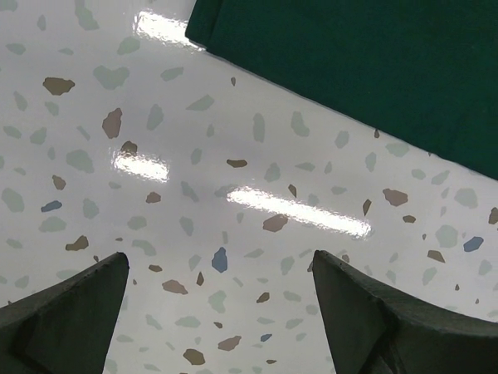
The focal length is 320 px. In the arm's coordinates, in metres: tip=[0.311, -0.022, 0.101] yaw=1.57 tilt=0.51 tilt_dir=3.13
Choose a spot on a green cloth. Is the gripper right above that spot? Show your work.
Green cloth: at (407, 66)
Where the gripper would land: (224, 195)
Offset right in the picture ≈ 0.118 m
Offset up in the picture ≈ 0.087 m
Picture right, in the arm's axes = (cos(yaw), sin(yaw)) = (cos(1.57), sin(1.57)) = (0.001, 1.000)
Picture up, in the arm's axes = (-sin(yaw), cos(yaw)) = (-1.000, 0.001)
Move = offset right × picture right + offset up × picture up = 0.118 × (0.001, 1.000) + 0.087 × (-1.000, 0.001) = (-0.087, 0.118) m
Goal = tip + move = (0.311, -0.022) + (-0.087, 0.118) = (0.224, 0.096) m
Length of the move = √((-0.087)² + 0.118²) = 0.147 m
Lined up (within 0.02 m)? 0.147 ≥ 0.02, so no
